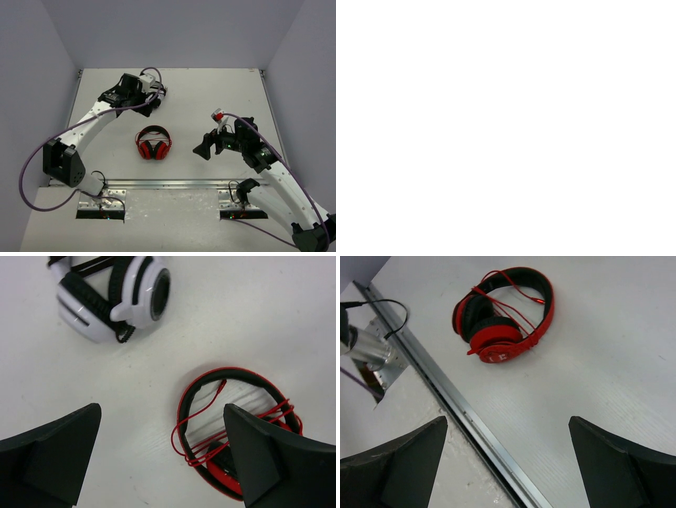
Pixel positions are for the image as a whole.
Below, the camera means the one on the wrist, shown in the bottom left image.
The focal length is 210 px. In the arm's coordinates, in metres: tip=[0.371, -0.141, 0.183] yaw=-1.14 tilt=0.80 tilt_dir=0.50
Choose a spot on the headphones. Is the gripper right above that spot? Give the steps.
Headphones: at (239, 373)
Spot straight below the gripper: (174, 384)
Offset right in the picture ≈ 0.093 m
Offset up in the picture ≈ 0.019 m
Picture right, in the arm's axes = (cos(yaw), sin(yaw)) = (cos(-1.14), sin(-1.14)) = (0.418, -0.909)
Picture up, in the arm's axes = (-sin(yaw), cos(yaw)) = (0.909, 0.418)
Move = offset right × picture right + offset up × picture up = 0.093 × (0.418, -0.909) + 0.019 × (0.909, 0.418) = (0.056, -0.077) m
New position = tip + move = (0.371, -0.141) + (0.056, -0.077) = (0.427, -0.218) m
Length of the move = √(0.056² + (-0.077)²) = 0.095 m
Lined up (within 0.02 m)? 0.095 ≥ 0.02, so no
